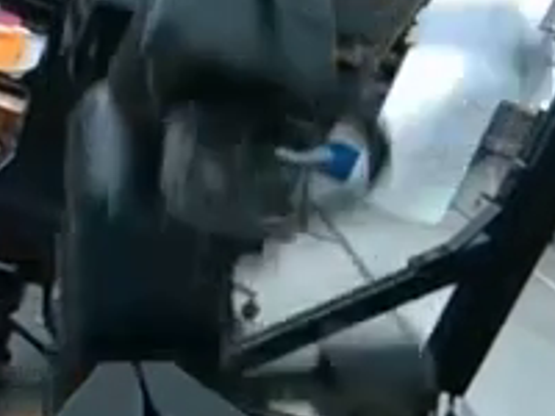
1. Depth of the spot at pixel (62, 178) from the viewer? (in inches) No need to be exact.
24 in
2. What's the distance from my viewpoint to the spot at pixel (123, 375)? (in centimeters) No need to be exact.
10 cm
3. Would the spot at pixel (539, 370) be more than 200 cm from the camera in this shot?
yes
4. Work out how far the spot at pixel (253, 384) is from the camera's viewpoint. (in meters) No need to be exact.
0.33 m
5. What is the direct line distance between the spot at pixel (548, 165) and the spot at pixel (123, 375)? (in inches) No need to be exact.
26 in
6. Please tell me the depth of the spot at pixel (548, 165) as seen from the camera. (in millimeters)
710 mm
